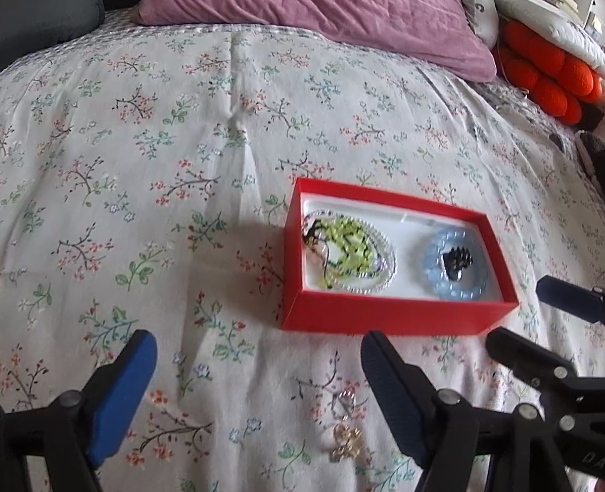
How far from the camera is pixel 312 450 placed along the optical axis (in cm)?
16.4

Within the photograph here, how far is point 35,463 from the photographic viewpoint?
102 millimetres

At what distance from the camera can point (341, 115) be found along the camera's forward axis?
34.4 centimetres

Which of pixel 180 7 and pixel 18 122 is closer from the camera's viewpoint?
pixel 18 122

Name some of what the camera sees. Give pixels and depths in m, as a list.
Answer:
- small gold-coloured trinket (343, 433): 0.174 m

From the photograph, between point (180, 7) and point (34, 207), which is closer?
point (34, 207)

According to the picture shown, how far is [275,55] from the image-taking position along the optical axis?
361mm

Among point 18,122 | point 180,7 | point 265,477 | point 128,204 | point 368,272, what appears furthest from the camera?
point 180,7

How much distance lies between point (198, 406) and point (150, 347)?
8.2 centimetres

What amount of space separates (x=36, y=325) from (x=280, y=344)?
180mm

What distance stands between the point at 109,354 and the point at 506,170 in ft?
1.735

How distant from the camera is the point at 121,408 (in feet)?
0.228

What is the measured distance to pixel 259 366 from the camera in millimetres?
186

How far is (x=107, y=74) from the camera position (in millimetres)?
300

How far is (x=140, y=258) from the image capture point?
0.203m

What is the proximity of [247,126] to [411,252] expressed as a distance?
0.667 feet

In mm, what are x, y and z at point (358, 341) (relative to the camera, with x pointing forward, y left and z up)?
(212, -41, -67)

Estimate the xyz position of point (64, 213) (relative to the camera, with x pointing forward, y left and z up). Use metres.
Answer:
(0.211, 0.204, 0.031)
